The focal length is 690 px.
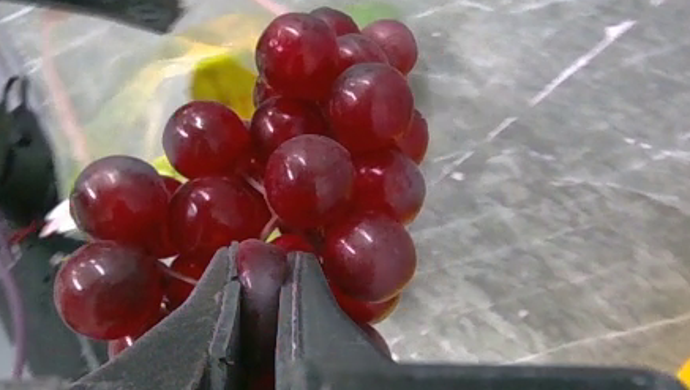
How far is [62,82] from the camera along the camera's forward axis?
0.671 m

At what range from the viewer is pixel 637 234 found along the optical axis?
1.552 feet

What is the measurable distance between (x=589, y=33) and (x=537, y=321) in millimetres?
225

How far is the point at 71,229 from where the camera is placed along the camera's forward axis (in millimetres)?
591

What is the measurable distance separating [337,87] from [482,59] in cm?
41.6

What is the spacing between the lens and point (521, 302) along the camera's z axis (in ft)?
1.569

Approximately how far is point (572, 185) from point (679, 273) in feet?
0.293

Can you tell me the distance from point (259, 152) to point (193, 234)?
27 mm

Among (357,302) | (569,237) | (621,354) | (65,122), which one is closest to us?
(357,302)

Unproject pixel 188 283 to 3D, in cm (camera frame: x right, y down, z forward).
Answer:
(-3.3, 1.9, 14.4)

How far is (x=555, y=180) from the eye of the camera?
50.1cm

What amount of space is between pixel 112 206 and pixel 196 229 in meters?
0.018

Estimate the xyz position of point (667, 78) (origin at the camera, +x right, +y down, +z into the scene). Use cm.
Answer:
(23.1, -8.4, 50.5)

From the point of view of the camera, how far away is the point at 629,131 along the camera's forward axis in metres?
0.499

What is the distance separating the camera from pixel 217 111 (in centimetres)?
16.3

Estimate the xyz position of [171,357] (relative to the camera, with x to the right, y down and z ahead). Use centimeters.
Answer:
(-2.2, 2.1, 8.6)

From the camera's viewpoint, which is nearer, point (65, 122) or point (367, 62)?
point (367, 62)

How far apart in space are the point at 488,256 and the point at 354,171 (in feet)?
1.179

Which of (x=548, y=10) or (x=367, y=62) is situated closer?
(x=367, y=62)

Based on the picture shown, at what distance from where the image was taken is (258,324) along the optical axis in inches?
3.90

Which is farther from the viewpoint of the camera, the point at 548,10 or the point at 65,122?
the point at 65,122

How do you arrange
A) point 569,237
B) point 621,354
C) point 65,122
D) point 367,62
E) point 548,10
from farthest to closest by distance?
point 65,122 > point 548,10 > point 569,237 > point 621,354 > point 367,62

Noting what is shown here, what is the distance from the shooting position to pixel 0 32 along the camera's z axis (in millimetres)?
726
